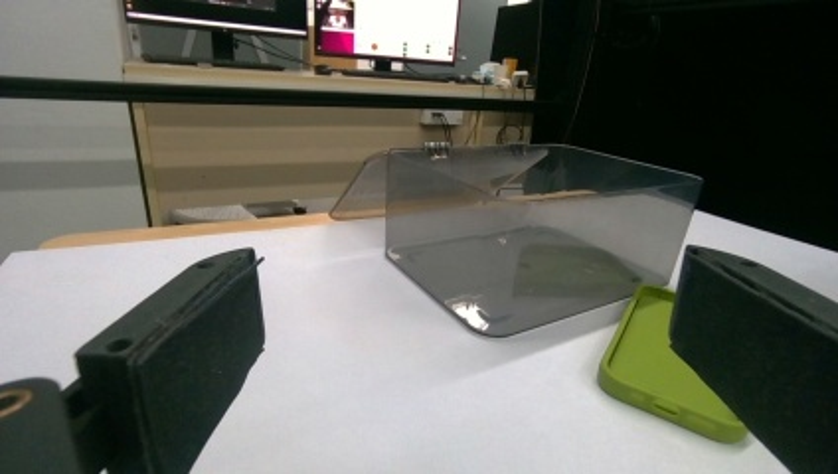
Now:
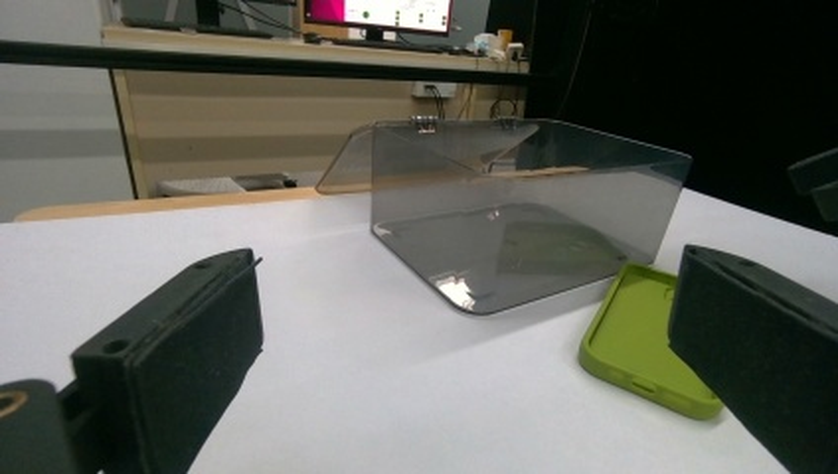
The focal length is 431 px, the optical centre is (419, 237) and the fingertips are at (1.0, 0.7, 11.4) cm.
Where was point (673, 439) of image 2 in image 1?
[699, 463]
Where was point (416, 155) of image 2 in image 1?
[429, 180]
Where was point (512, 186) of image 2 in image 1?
[527, 210]
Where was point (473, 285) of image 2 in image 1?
[489, 308]
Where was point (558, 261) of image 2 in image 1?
[573, 284]
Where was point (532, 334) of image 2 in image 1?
[550, 356]
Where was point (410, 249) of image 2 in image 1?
[425, 273]
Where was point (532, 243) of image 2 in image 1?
[547, 266]
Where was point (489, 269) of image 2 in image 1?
[505, 292]
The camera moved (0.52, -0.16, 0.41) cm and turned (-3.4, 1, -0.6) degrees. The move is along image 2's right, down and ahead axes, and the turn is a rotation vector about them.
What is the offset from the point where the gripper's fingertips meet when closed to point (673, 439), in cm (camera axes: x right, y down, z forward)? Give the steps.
Match in image 1: (699, 463)
Lens distortion: small
Without the rotation = (699, 463) rotated by (3.4, -1, 0.6) degrees = (679, 432)
Disparity in y = 432 - 439 = -7 px, too small to triangulate
Depth by eye ~ 20.7 cm
Right of the camera ~ 12.3 cm
Down from the camera ~ 9.9 cm
Offset = (right, down, depth) - fingertips = (12.3, 9.9, 20.7) - (1.0, 0.7, 11.4) = (11.3, 9.2, 9.3) cm
Would closing now pinch that exact spot? no
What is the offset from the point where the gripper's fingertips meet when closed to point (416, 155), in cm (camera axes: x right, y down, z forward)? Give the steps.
Match in image 1: (429, 180)
Lens distortion: small
Without the rotation = (429, 180) rotated by (3.4, -1, 0.6) degrees = (422, 154)
Disparity in x = 422 - 416 = 6 px, too small to triangulate
Depth by eye ~ 30.1 cm
Right of the camera = (x - centre x) * depth / focal length = (416 - 419) * 30.1 / 431 = -0.2 cm
Down from the camera = (y - centre y) * depth / focal length = (155 - 237) * 30.1 / 431 = -5.7 cm
Offset = (right, down, depth) - fingertips = (-0.2, -5.7, 30.1) - (1.0, 0.7, 11.4) = (-1.2, -6.4, 18.7) cm
Would closing now pinch that exact spot? no
